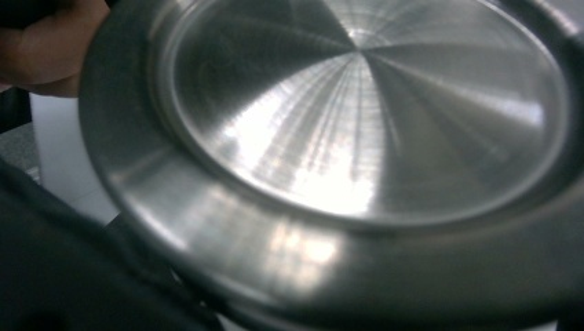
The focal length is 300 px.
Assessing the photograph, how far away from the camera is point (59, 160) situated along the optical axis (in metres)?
0.249

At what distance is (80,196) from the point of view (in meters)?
0.224

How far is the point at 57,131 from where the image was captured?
271mm

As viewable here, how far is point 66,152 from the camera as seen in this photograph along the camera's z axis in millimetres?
254

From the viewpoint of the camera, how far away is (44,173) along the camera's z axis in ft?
0.795

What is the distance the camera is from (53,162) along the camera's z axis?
0.248 meters

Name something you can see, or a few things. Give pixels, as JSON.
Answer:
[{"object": "lid", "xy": [358, 124]}]
